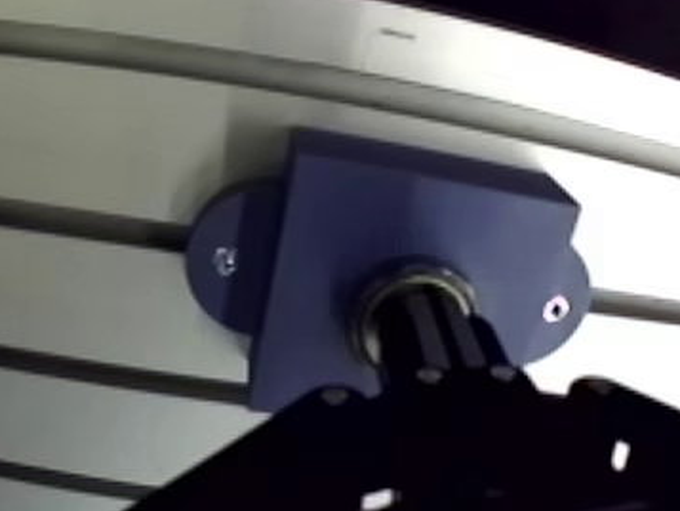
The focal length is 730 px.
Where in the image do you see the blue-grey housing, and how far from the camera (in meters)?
(423,231), 0.180 meters

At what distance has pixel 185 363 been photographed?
21.9 cm

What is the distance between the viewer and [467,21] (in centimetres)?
18.3

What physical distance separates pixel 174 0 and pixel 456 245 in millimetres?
94

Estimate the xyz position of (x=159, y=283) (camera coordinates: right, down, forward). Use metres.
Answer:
(-0.052, 0.008, 0.207)

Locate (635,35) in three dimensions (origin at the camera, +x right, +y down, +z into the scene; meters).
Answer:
(0.084, -0.062, 0.189)

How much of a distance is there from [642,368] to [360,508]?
147 mm

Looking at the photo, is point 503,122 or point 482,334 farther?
point 503,122

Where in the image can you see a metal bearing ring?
(408, 277)

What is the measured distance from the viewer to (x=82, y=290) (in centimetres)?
20.6

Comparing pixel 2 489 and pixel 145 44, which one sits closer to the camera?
pixel 145 44

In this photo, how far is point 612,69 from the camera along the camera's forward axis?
192 millimetres

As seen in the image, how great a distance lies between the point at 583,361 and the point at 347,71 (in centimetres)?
12.4

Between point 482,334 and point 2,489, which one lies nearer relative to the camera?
point 482,334

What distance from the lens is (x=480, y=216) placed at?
0.181 meters

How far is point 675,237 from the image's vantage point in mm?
218

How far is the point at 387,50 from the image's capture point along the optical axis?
7.24 inches

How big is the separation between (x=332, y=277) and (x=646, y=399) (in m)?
0.084

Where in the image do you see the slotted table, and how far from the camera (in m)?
[71,288], 0.205 m

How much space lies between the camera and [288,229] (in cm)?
17.6
